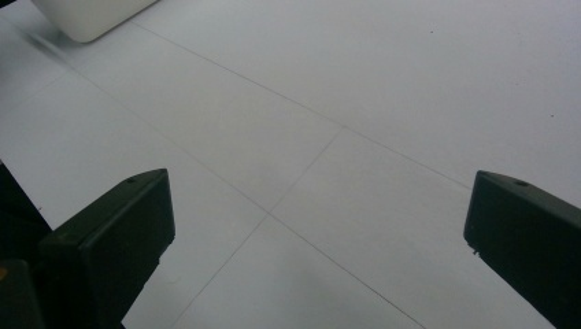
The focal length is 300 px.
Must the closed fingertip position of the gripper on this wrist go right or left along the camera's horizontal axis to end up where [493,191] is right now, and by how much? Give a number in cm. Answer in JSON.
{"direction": "right", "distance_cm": 4.6}

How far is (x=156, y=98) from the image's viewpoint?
291mm

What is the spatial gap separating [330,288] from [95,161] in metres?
0.224

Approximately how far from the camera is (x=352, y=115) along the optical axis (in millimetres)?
245

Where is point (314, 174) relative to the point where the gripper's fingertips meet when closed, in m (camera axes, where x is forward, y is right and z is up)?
(0.107, 0.009, -0.001)

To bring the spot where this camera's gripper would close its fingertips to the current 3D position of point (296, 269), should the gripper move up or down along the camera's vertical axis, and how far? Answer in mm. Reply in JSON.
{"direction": "down", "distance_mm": 59}

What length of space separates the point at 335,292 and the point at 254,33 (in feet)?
0.899

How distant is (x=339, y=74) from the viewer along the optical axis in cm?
27.2

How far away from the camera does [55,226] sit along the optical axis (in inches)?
8.85

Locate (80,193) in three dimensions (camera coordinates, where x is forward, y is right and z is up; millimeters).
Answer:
(242, -172, -24)

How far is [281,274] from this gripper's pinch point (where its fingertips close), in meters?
0.096

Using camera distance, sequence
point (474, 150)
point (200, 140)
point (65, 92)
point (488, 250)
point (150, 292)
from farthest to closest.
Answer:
point (65, 92) → point (200, 140) → point (474, 150) → point (150, 292) → point (488, 250)

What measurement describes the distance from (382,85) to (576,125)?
13.8 cm

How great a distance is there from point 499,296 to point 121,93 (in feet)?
1.150

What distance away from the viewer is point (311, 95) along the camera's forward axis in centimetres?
26.3

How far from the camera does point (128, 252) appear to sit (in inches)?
2.62

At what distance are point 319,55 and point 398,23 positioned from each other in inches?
3.48

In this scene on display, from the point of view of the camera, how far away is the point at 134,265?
6.9 centimetres

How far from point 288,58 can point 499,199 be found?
0.252 metres

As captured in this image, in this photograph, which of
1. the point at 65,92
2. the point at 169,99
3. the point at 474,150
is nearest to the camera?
the point at 474,150

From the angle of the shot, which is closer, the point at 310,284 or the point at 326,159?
the point at 310,284

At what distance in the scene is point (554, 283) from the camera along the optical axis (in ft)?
0.216

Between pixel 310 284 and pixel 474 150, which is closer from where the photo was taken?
pixel 310 284

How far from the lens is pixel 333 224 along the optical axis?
198mm

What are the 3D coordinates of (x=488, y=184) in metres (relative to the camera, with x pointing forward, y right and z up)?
(0.082, 0.055, -0.006)

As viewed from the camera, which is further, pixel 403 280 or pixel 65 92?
pixel 65 92

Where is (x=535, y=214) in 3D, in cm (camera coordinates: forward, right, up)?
(6.8, 5.7, -1.2)
